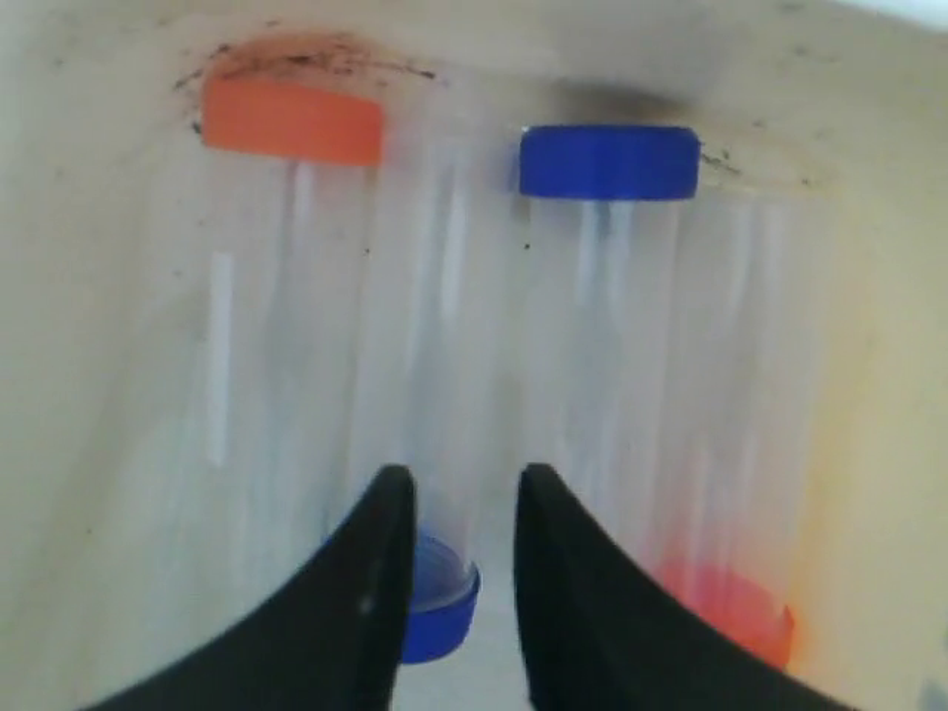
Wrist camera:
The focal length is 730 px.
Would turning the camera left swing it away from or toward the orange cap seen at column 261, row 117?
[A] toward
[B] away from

A

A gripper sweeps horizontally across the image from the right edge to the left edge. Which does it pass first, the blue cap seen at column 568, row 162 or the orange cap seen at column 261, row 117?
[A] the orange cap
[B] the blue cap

B

